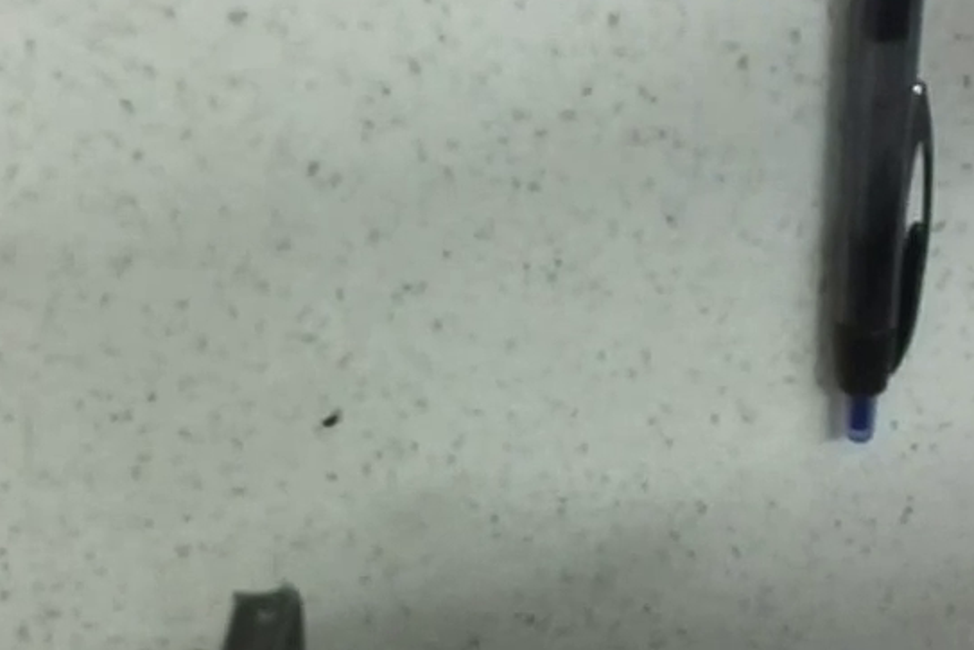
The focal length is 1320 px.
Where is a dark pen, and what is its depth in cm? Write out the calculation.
Location: (879, 171)
Edge pixels: (831, 130), (930, 136)
Size in the image = sqrt((930 - 831)^2 + (136 - 130)^2) = 99 px
True size ≈ 1.7 cm
Depth = focal length * true size / size in the image = 1320 * 1.7 / 99 = 22.7 cm
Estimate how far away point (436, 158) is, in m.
0.202
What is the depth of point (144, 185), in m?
0.196
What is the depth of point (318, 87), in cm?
19.4
